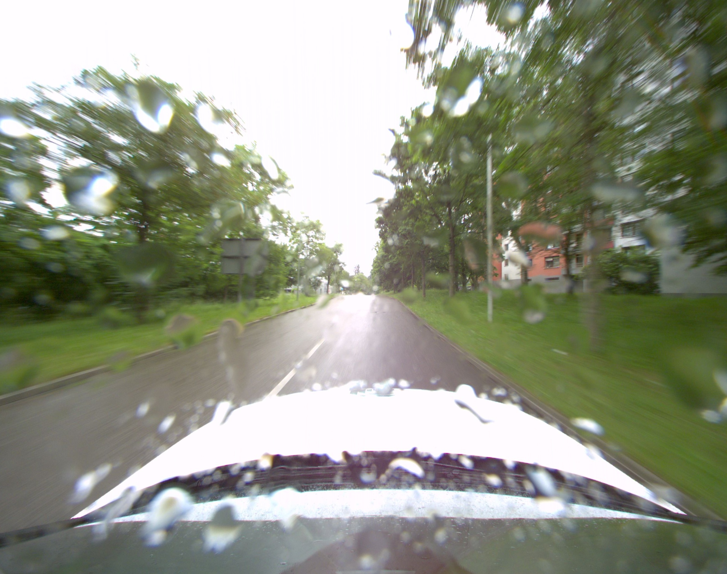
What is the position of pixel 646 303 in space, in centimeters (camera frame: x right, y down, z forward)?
(1017, 65, 994)

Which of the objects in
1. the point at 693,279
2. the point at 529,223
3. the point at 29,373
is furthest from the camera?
the point at 693,279

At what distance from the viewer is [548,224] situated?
10.0m

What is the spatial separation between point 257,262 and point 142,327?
23.3 ft

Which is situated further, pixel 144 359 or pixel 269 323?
pixel 269 323

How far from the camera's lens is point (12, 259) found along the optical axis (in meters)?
12.7

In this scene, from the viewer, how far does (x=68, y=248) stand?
14.1 meters

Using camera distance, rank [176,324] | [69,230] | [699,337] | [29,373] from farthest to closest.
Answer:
[69,230] > [176,324] > [699,337] > [29,373]

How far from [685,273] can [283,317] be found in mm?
25226

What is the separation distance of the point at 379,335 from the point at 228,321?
20.3ft

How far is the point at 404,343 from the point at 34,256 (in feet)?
66.7

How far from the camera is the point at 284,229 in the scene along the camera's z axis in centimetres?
2408

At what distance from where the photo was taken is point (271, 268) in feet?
68.4

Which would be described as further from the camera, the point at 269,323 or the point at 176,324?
the point at 269,323

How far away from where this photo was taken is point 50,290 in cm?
1972

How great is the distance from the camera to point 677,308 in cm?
817

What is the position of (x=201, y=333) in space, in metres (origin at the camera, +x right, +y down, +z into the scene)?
(-5.04, 1.43, 8.23)

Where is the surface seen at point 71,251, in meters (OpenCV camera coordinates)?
(-15.59, -1.78, 14.30)

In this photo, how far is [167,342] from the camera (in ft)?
22.7

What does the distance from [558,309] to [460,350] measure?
4.07 metres

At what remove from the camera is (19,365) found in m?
4.59

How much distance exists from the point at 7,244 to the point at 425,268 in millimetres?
27861
